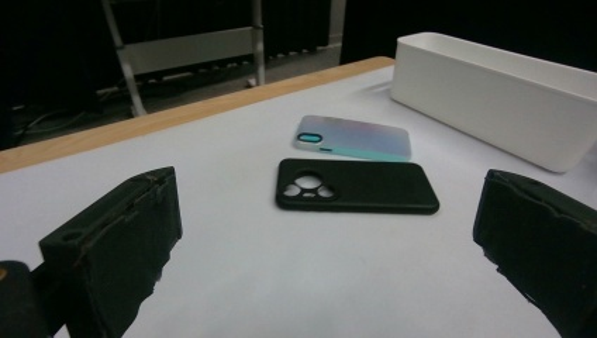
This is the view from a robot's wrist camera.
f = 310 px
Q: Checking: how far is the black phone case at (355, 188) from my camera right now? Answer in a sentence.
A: The estimated depth of the black phone case at (355, 188) from the camera is 314mm.
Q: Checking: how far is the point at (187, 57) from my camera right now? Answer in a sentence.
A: The estimated depth of the point at (187, 57) from the camera is 1698mm.
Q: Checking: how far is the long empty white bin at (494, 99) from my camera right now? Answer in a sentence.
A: The estimated depth of the long empty white bin at (494, 99) from the camera is 376mm.
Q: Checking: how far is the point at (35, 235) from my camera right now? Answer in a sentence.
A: The estimated depth of the point at (35, 235) from the camera is 266mm.
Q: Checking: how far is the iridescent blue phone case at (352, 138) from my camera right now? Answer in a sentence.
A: The estimated depth of the iridescent blue phone case at (352, 138) from the camera is 389mm.
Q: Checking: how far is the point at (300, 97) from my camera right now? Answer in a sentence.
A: The estimated depth of the point at (300, 97) from the camera is 507mm.
